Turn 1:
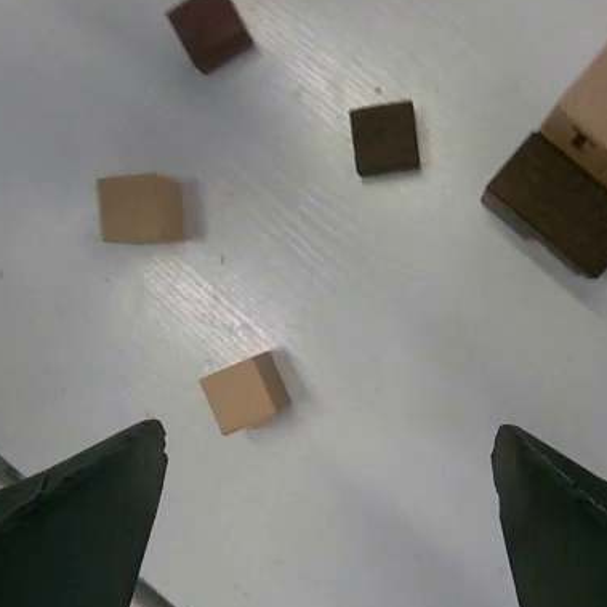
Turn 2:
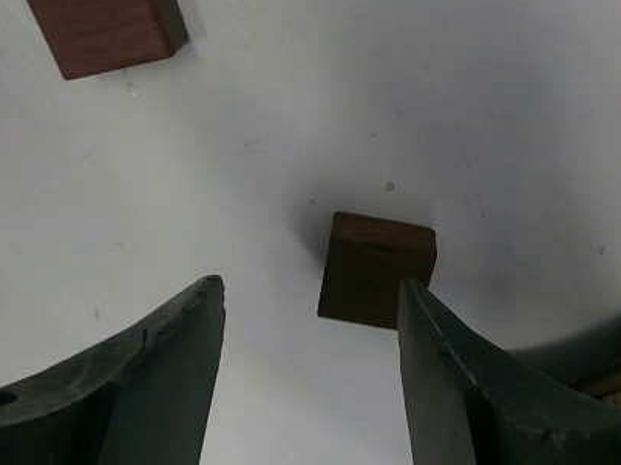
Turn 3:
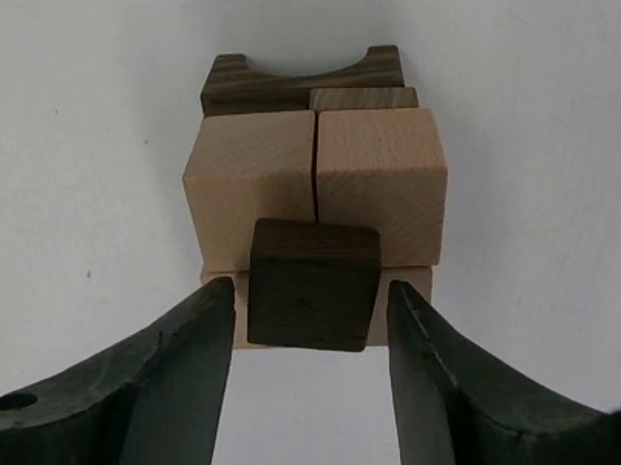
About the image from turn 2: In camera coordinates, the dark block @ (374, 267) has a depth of 16.9 cm.
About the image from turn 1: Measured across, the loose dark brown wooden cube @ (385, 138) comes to 3.0 cm.
